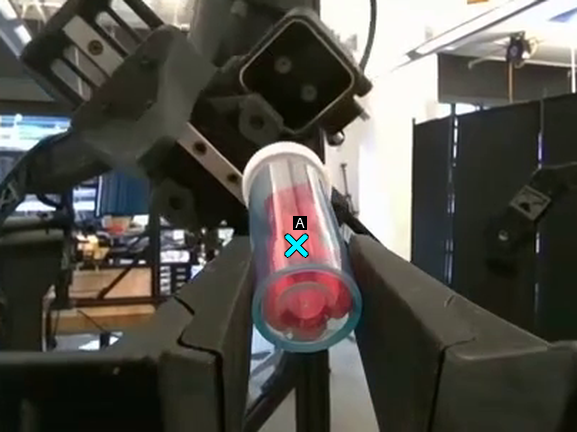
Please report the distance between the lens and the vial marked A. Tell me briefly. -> 3.8 inches.
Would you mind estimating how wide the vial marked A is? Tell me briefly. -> The vial marked A: about 0.8 inches.
